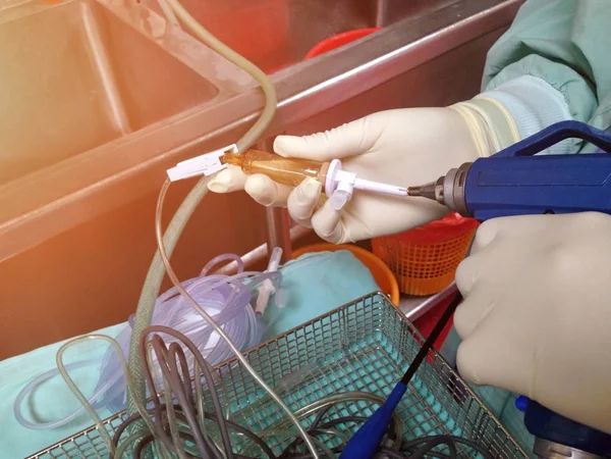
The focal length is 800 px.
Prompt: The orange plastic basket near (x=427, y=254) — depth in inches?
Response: Roughly 34.4 in.

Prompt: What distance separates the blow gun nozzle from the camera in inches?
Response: Close to 22.3 in.

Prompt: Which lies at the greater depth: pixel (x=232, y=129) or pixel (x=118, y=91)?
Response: It would be pixel (x=118, y=91).

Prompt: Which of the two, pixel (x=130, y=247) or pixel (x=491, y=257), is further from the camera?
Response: Farther: pixel (x=130, y=247)

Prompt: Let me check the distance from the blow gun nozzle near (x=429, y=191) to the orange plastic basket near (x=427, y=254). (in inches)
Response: I'd say 12.3 in.

